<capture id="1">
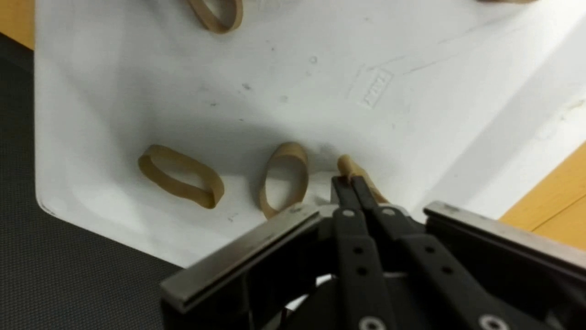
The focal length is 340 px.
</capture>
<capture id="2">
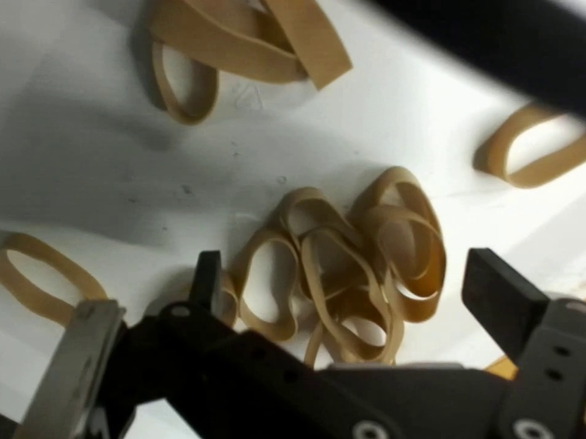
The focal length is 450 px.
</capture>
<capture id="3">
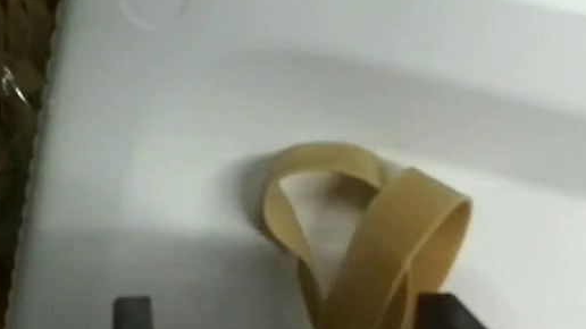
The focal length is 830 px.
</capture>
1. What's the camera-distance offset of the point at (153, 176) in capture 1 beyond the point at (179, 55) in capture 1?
3.4 cm
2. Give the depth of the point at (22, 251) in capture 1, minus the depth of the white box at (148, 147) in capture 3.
7.1 cm
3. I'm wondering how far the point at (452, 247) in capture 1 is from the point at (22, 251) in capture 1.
29.4 cm
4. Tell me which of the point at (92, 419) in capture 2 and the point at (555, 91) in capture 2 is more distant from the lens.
the point at (555, 91) in capture 2
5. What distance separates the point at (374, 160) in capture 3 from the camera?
18.0 cm
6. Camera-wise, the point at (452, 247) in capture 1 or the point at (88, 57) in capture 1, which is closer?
the point at (452, 247) in capture 1
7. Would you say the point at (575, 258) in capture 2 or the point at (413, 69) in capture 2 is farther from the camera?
the point at (575, 258) in capture 2
